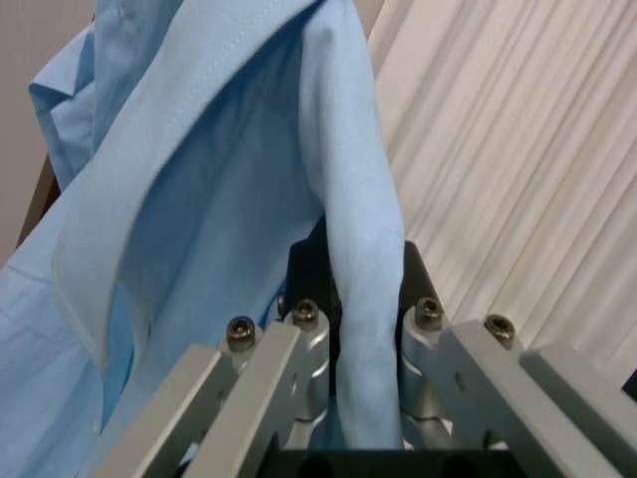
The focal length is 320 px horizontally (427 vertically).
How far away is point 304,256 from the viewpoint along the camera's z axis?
0.381 feet
